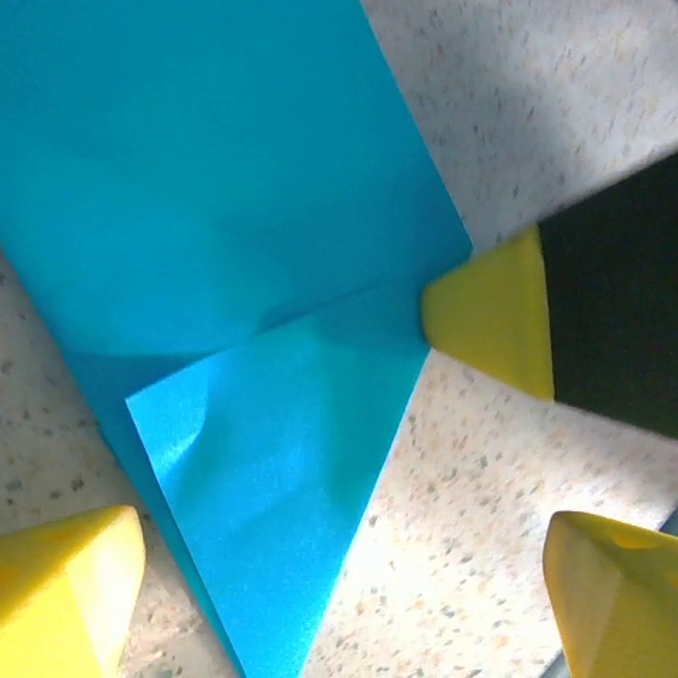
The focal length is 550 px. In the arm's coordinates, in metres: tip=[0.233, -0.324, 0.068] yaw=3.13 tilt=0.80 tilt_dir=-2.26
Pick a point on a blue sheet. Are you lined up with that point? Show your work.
Blue sheet: pixel (201, 177)
Going straight down, the gripper lands at: (244, 501)
Offset right in the image ≈ -0.014 m
Offset up in the image ≈ 0.076 m
Image right, in the arm's axes = (cos(yaw), sin(yaw)) = (cos(3.13), sin(3.13)) = (-1.000, 0.012)
Image up, in the arm's axes = (-sin(yaw), cos(yaw)) = (-0.012, -1.000)
Move = offset right · image right + offset up · image up = -0.014 · (-1.000, 0.012) + 0.076 · (-0.012, -1.000) = (0.013, -0.076) m
Goal = tip + move = (0.233, -0.324) + (0.013, -0.076) = (0.246, -0.400) m
Length of the move = √(0.013² + (-0.076)²) = 0.077 m
Lined up (within 0.02 m)? 0.077 ≥ 0.02, so no
